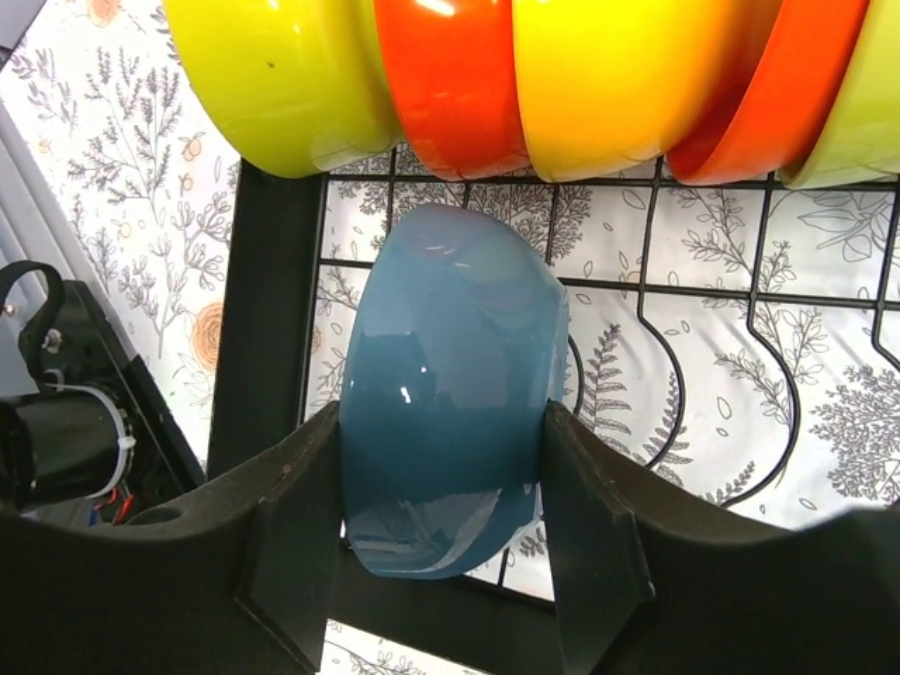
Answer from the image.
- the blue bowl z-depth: 12.6cm.
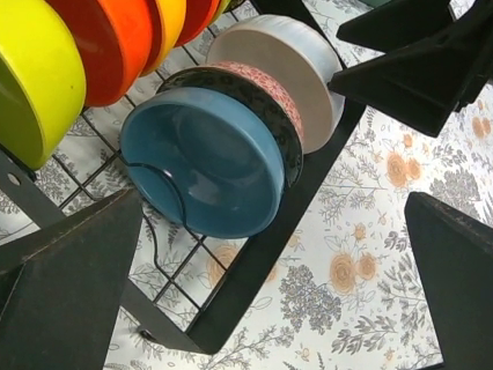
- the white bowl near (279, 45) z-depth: 31.7cm.
